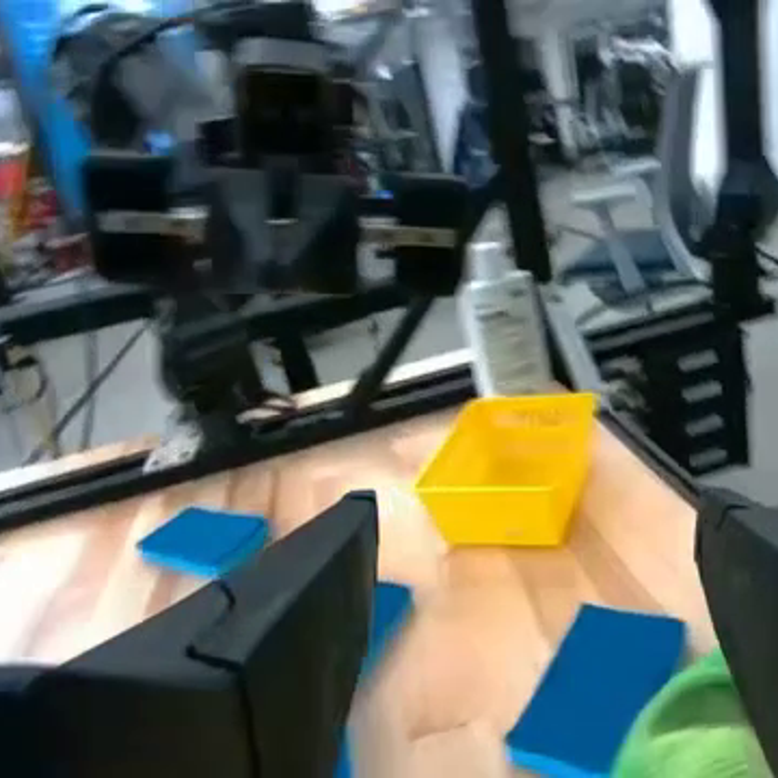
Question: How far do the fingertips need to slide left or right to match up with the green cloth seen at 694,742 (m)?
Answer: 0.042 m to the right

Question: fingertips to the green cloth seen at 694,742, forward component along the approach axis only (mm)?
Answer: 31 mm

